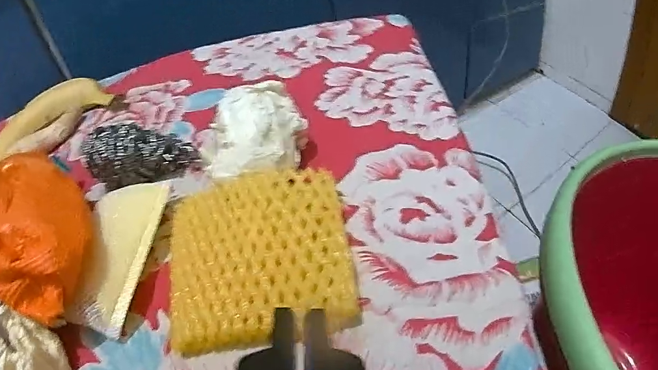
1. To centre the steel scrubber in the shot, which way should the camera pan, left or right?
Left
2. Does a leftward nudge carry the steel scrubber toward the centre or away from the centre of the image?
Away from the centre
